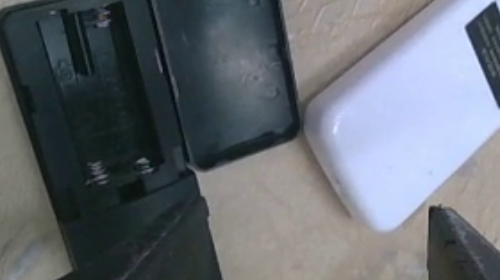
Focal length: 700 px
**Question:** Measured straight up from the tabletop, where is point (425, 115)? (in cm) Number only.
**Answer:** 1.8

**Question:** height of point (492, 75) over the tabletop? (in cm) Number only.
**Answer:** 1.8

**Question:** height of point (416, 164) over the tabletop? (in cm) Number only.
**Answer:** 1.8

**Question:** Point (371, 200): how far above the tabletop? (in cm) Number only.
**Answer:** 1.8

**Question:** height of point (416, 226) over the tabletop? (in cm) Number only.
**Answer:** 0.0

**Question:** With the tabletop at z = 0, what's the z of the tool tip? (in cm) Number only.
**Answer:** 7.2

